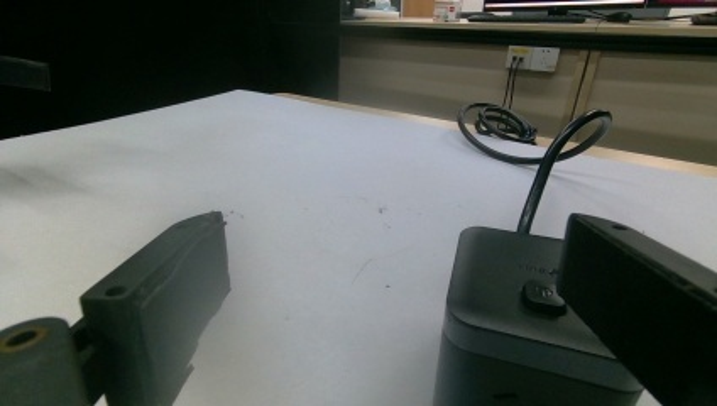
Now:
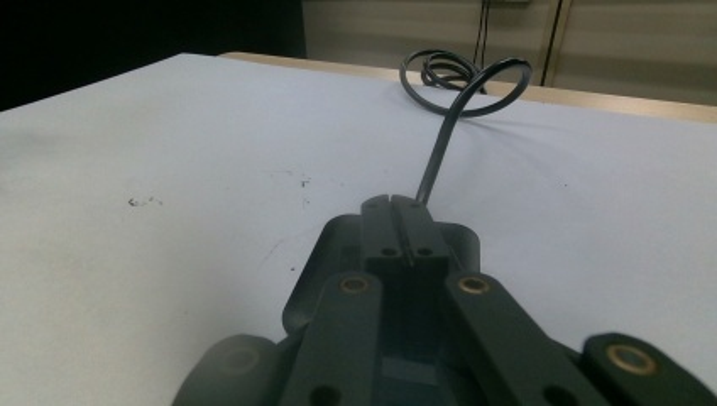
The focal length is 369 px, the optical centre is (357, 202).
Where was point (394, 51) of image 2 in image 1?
[421, 108]
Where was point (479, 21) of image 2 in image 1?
[505, 86]
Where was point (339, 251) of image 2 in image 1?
[483, 257]
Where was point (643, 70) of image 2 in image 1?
[665, 143]
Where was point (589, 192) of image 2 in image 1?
[669, 239]
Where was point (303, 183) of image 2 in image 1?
[380, 210]
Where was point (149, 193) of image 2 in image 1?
[229, 207]
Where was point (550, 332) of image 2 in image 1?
hidden
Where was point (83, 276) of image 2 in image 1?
hidden
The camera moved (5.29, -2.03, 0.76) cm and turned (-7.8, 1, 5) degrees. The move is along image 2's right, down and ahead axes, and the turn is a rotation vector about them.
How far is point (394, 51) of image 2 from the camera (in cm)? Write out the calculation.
Match in image 1: (421, 108)
Lens distortion: small
Corrected for the turn = (421, 108) rotated by (7.8, -1, -5) degrees = (406, 47)
Disparity in x = 406 - 394 = 12 px
Pixels from centre = 406 - 357 = 49 px
Depth = (focal length · move right - pixels from centre · move ahead) / disparity = (369 · 5.29 - 49 · 0.76) / 12 = (1952.01 - 37.24) / 12 = 1914.77 / 12 = 159.6 cm
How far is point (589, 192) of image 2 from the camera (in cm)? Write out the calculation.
Match in image 1: (669, 239)
Lens distortion: small
Corrected for the turn = (669, 239) rotated by (7.8, -1, -5) degrees = (658, 162)
Disparity in x = 658 - 589 = 69 px
Pixels from centre = 658 - 357 = 301 px
Depth = (focal length · move right - pixels from centre · move ahead) / disparity = (369 · 5.29 - 301 · 0.76) / 69 = (1952.01 - 228.76) / 69 = 1723.25 / 69 = 25.0 cm
